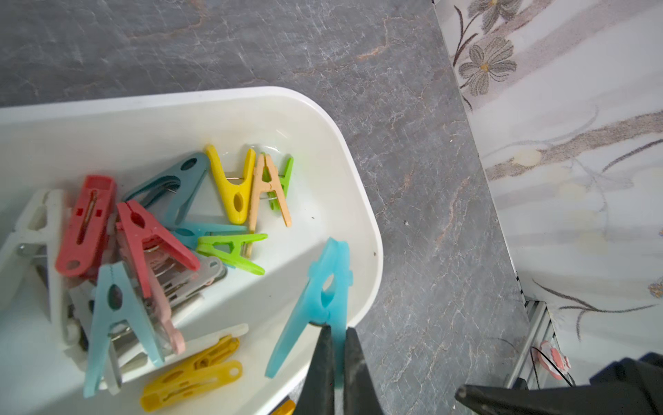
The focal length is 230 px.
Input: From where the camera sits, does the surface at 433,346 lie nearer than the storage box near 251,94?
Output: No
